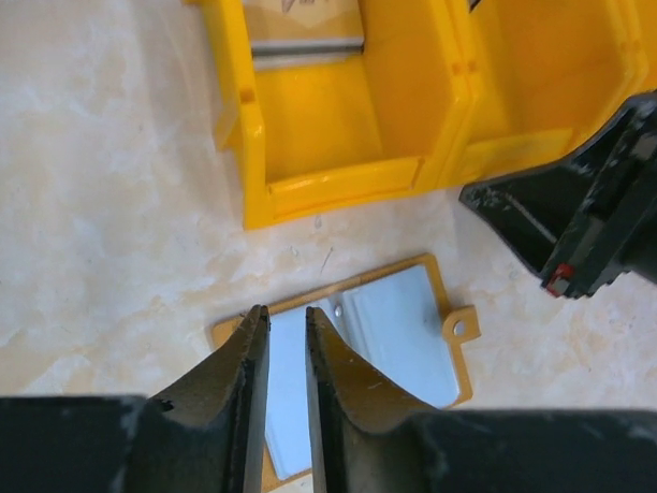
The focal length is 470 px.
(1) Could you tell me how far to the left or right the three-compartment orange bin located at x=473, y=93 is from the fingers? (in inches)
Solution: Right 3.8in
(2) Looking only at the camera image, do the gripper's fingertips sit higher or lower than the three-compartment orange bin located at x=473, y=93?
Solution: Lower
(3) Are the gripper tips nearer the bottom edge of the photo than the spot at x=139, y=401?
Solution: No
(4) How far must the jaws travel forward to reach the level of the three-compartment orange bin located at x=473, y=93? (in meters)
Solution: 0.135m
